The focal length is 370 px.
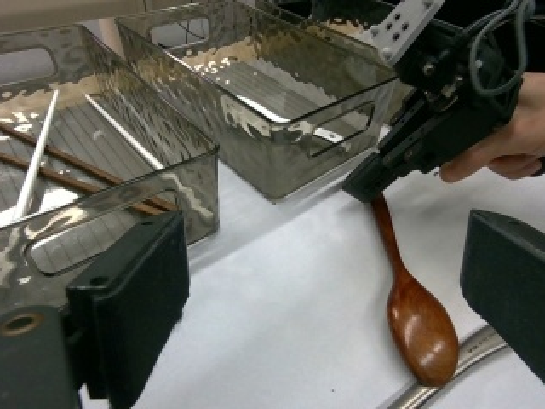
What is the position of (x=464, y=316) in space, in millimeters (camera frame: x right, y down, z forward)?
(130, 76, 241)

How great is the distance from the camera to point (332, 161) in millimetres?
337

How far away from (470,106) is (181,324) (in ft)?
0.726

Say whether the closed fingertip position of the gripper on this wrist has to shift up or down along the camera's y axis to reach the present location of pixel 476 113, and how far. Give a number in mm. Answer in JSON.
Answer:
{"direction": "up", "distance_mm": 63}

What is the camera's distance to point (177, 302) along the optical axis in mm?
92

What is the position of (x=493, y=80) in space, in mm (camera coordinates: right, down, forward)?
(131, -73, 209)

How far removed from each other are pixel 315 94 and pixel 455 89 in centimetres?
22.0

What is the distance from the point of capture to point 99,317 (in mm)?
63

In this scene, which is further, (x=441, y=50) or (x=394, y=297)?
(x=394, y=297)

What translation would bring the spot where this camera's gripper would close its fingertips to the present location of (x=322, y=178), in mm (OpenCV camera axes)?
(30, -32, 227)

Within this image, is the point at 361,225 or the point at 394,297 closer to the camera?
the point at 394,297

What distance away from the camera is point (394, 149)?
11.13 inches

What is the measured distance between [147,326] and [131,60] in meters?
0.394

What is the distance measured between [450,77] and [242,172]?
180 mm

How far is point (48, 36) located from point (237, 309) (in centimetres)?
32.1

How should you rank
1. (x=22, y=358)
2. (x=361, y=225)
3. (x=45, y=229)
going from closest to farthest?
(x=22, y=358), (x=45, y=229), (x=361, y=225)

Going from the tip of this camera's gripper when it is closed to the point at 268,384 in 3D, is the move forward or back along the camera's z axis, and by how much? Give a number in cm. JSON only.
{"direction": "forward", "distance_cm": 9.5}

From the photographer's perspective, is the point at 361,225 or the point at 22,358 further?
the point at 361,225

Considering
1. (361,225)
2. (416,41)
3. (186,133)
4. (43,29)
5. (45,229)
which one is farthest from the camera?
(43,29)

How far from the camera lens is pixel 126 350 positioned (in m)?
0.067

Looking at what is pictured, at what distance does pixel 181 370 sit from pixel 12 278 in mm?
101

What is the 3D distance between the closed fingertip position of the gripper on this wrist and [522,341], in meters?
0.057

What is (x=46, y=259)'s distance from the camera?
26.0 cm

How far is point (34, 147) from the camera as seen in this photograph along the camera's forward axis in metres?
0.350

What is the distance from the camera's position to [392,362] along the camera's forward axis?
21.8 cm

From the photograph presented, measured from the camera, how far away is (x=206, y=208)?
26.3cm

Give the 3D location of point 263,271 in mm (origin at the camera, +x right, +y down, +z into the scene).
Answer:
(-6, 48, 262)
